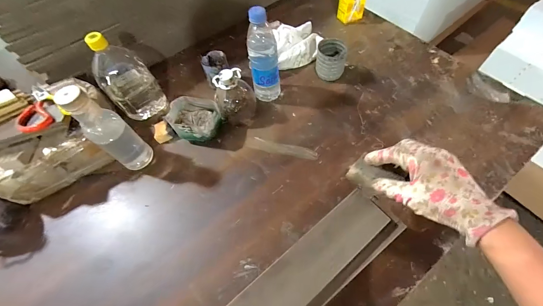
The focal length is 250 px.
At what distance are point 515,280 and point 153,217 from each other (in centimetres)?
53.3

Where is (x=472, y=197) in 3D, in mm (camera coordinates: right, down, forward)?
(207, 45, 254)

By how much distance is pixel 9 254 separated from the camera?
51.5 cm

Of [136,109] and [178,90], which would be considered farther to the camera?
[178,90]

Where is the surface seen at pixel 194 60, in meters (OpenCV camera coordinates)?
(-0.223, -0.269, 0.731)

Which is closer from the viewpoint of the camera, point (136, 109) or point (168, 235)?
point (168, 235)

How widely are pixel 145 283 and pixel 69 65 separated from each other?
1.733 ft

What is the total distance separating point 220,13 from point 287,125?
0.425m

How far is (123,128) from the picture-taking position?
0.483m

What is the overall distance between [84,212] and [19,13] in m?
0.407

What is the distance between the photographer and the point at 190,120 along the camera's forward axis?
22.08 inches

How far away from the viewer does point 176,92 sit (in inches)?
26.13

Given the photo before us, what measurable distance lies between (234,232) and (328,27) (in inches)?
24.55

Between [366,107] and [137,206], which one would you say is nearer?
[137,206]

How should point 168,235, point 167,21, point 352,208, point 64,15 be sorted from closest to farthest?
point 352,208 → point 168,235 → point 64,15 → point 167,21

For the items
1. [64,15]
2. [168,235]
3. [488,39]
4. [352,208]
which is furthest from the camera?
[488,39]

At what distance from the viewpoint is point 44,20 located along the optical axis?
53.7 centimetres

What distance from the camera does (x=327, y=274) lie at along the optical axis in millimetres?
321

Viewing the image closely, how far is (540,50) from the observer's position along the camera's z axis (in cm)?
91.0

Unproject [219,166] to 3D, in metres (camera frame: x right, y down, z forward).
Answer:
(-0.109, 0.029, 0.542)

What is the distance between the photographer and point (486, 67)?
3.472ft

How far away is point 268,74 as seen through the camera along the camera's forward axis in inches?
21.50

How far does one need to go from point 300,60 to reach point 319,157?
0.278 m
